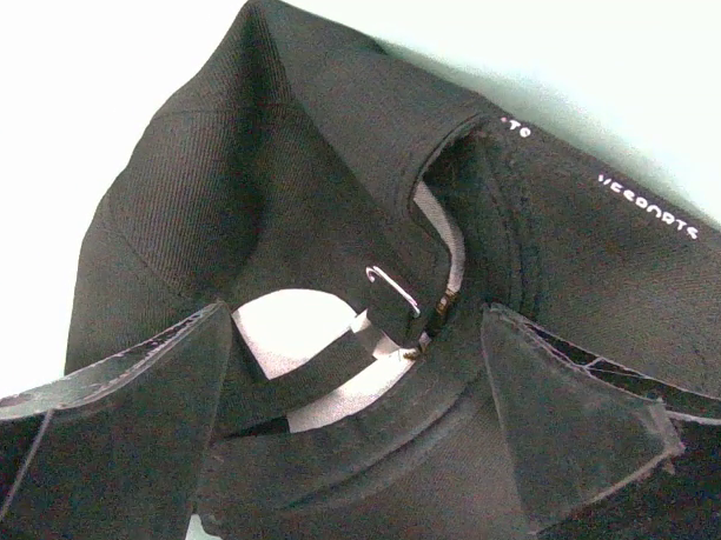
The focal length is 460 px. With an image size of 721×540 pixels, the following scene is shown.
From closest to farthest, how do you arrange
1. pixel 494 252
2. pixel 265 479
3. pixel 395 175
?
pixel 395 175
pixel 494 252
pixel 265 479

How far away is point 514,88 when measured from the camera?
0.601 feet

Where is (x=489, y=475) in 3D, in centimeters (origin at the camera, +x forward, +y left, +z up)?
(18.4, -5.2, -8.3)

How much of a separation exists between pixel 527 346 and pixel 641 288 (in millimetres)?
77

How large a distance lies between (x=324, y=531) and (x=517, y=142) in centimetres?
17.1

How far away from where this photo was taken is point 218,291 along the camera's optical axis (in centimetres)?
19.7

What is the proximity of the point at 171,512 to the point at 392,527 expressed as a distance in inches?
4.57

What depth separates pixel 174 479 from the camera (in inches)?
4.15

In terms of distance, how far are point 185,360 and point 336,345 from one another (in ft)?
0.306

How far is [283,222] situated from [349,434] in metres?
0.094

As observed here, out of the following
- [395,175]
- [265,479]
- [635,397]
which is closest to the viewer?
[635,397]

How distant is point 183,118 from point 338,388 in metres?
0.127

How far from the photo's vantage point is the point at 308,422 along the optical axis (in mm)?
204

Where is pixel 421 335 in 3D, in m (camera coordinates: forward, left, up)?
(0.187, -0.025, -0.027)

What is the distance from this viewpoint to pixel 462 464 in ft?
0.604

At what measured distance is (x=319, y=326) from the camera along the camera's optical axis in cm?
20.0

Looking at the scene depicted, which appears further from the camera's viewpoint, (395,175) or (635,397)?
(395,175)

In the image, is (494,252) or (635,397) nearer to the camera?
(635,397)

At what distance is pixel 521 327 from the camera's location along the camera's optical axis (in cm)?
11.9

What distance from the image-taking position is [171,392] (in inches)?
4.07

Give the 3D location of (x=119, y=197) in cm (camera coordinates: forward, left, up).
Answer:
(18.1, 9.5, 2.9)

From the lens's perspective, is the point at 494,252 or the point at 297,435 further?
the point at 297,435

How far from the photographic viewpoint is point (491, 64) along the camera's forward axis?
0.184 meters
